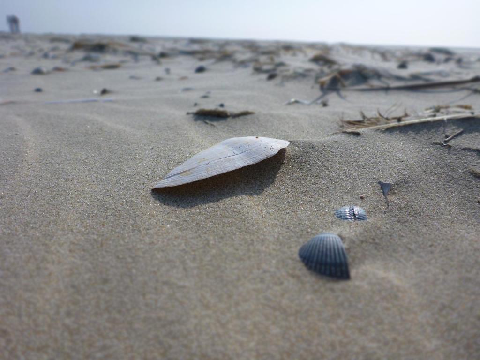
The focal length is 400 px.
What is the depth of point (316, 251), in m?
0.21
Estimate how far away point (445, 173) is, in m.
0.28
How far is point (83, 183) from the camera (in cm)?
27.1
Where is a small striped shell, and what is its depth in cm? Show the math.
Position in the image: (326, 256)
Endpoints: (306, 242), (349, 273)
Apparent span = √((349 - 306)² + (273 - 242)²) = 53 px
Physical span ≈ 2.8 cm
Depth = focal length × physical span / apparent span = 400 × 2.8 / 53 = 21.1 cm
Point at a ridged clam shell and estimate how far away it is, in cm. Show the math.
Position in the image: (223, 159)
Endpoints: (153, 187), (285, 140)
Apparent span = √((285 - 153)² + (187 - 140)²) = 140 px
Physical span ≈ 9.6 cm
Depth = focal length × physical span / apparent span = 400 × 9.6 / 140 = 27.4 cm
